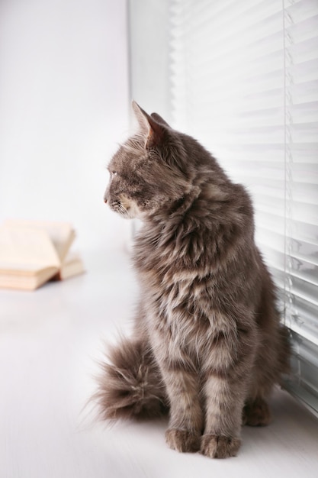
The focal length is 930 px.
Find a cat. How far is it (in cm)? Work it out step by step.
Location: (193, 297)
Endpoints: (156, 114), (211, 456)
Apparent size = √((211 − 156)² + (456 − 114)²) = 346 px
Real size ≈ 41.0 cm
Depth = focal length × real size ÷ apparent size = 930 × 41.0 ÷ 346 = 110.2 cm
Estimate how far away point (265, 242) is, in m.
1.331
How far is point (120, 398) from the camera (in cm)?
117.1
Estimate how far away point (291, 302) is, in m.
1.231
